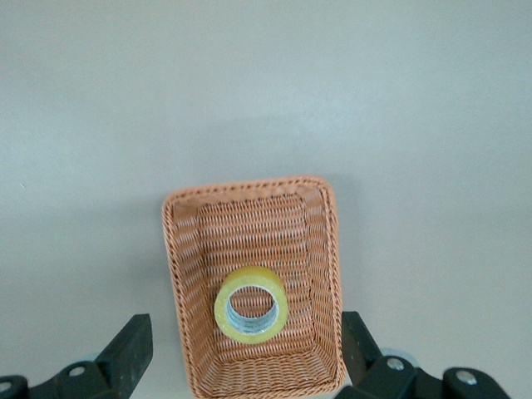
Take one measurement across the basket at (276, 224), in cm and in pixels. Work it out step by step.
True span ≈ 24.4 cm
Opposite edges: (174, 298), (339, 282)
Apparent span = √((339 − 174)² + (298 − 282)²) = 166 px
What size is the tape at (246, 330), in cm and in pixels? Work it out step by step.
True span ≈ 11.8 cm
Opposite edges: (251, 266), (251, 343)
Apparent span = 343 − 266 = 77 px
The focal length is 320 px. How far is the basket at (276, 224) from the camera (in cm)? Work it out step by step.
Distance from the camera = focal length × true span / apparent span = 320 × 24.4 / 166 = 47.0 cm
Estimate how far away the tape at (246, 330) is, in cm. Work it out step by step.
Distance from the camera = focal length × true span / apparent span = 320 × 11.8 / 77 = 49.0 cm
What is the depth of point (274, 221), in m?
0.51
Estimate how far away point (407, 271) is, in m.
0.53
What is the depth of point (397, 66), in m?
0.48
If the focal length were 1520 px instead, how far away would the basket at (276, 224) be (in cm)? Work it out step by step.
Distance from the camera = focal length × true span / apparent span = 1520 × 24.4 / 166 = 223.4 cm
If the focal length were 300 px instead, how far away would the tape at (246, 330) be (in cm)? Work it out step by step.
Distance from the camera = focal length × true span / apparent span = 300 × 11.8 / 77 = 46.0 cm
